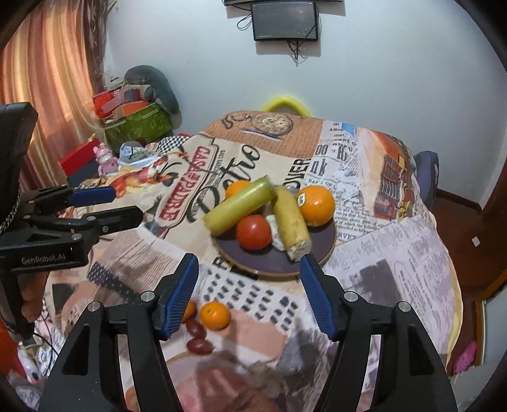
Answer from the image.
[request] check: width of the tomato at column 252, row 229 < 9.5 cm?
[reply] yes
[request] How far from the tomato at column 252, row 229 is the dark purple plate at column 268, row 260 (centimetres)?
[reply] 5
[request] Depth reading at the dark purple plate at column 268, row 260 (centimetres)?
[reply] 26
